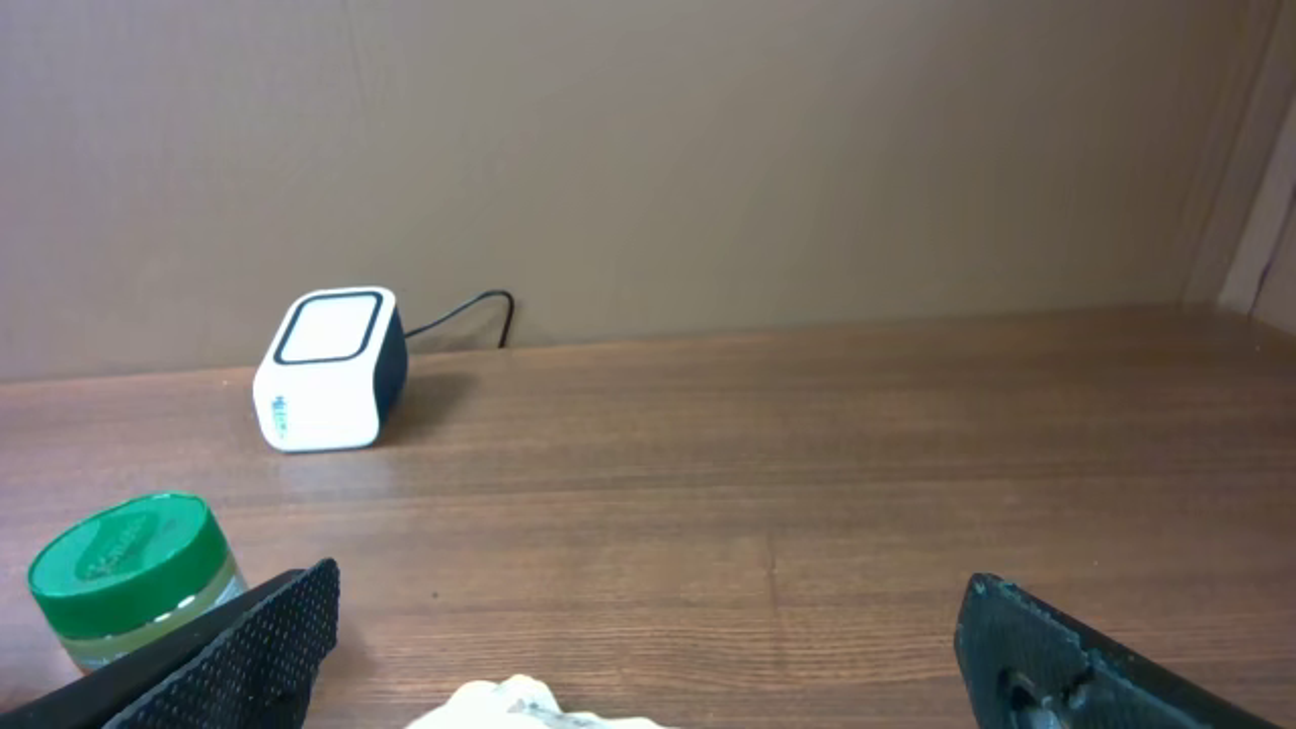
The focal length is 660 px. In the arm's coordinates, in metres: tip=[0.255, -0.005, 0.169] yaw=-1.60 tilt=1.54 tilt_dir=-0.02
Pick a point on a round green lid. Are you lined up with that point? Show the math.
Round green lid: at (136, 557)
Going straight down, the gripper lands: below the image
Gap right in the image ≈ -0.214 m
Gap up in the image ≈ 0.130 m
Image right, in the arm's axes = (cos(yaw), sin(yaw)) = (cos(-1.60), sin(-1.60)) = (-0.029, -1.000)
Image up, in the arm's axes = (-sin(yaw), cos(yaw)) = (1.000, -0.029)
Move = gap right × image right + gap up × image up = -0.214 × (-0.029, -1.000) + 0.130 × (1.000, -0.029) = (0.136, 0.210) m
New position = tip + move = (0.255, -0.005) + (0.136, 0.210) = (0.391, 0.205) m
Distance to move = √(0.136² + 0.210²) = 0.250 m
Lined up (within 0.02 m)? 0.250 ≥ 0.02, so no
